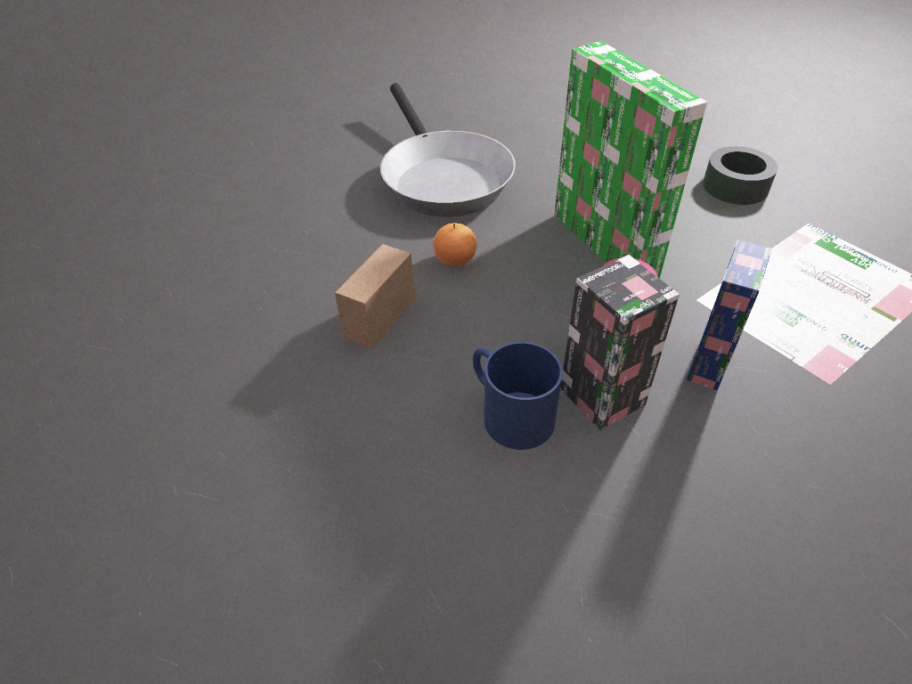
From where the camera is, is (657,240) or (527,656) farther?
(657,240)

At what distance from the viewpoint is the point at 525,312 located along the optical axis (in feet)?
3.088

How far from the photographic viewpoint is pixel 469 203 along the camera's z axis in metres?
1.076

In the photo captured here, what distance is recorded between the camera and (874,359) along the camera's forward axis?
86.3cm

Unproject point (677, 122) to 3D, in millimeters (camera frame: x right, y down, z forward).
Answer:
(269, -266, 782)

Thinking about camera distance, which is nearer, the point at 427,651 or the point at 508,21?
the point at 427,651

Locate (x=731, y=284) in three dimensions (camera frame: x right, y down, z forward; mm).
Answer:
(307, -64, 718)

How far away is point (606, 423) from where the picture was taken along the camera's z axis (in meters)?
0.790

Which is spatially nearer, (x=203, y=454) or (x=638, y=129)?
(x=203, y=454)

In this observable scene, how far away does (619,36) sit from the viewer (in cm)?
163.3

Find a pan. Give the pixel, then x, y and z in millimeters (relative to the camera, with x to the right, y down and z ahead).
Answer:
[445,167], at (-19, -327, 1211)

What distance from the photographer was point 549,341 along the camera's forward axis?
89.9 cm

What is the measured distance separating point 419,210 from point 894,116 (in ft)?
3.314

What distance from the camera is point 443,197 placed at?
1144 mm

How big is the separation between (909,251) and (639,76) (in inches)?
21.63

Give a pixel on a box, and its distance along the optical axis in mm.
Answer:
[615, 339], 684 mm

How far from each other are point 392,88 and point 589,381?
82.4 cm

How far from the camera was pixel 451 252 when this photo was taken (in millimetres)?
975

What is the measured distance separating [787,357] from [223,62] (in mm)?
1421
